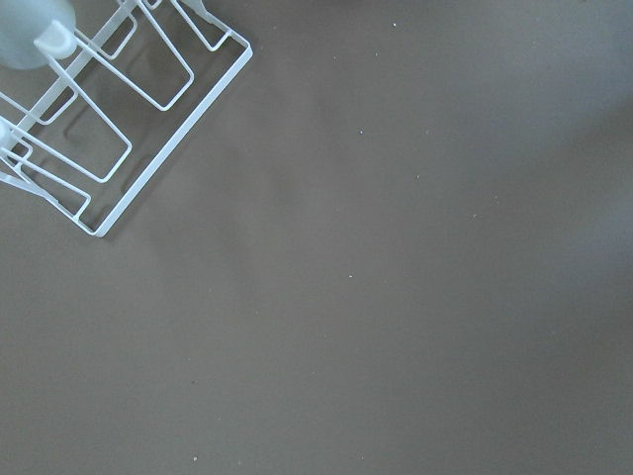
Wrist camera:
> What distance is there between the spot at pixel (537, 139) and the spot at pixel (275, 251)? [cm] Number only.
25.6
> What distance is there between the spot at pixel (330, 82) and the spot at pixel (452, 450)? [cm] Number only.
33.9
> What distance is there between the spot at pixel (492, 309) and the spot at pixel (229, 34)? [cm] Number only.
34.9
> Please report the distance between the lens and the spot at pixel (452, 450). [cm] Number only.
37.6
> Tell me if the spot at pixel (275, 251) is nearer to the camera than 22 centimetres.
no
